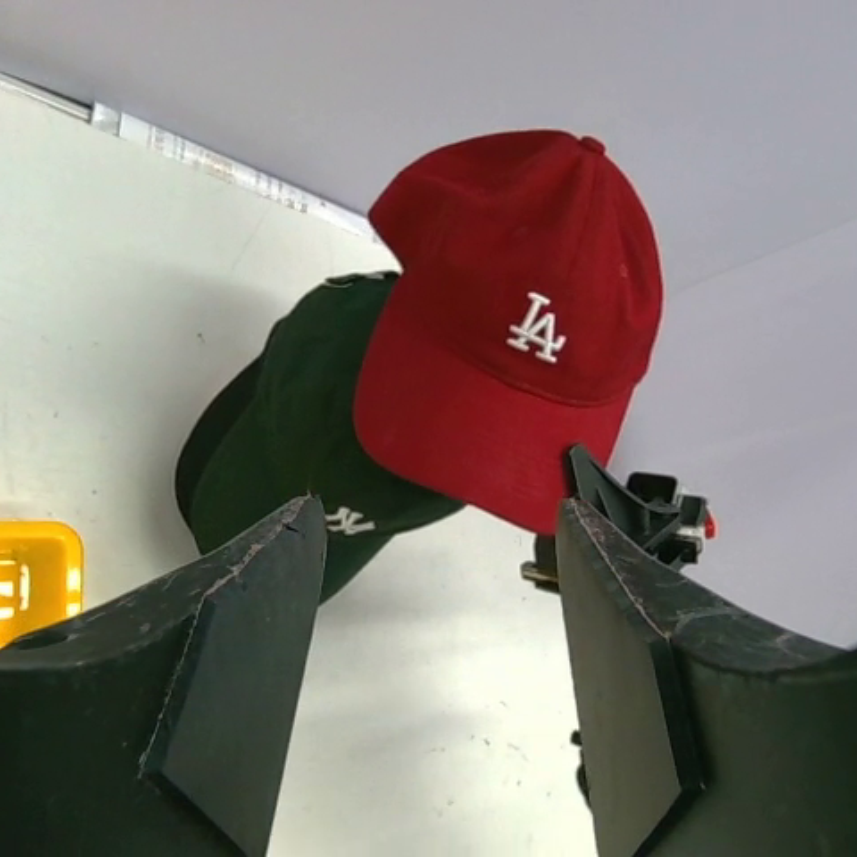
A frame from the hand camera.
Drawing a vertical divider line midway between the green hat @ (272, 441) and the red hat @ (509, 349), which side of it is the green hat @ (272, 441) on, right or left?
left

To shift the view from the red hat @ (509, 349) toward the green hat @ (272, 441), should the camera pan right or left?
left

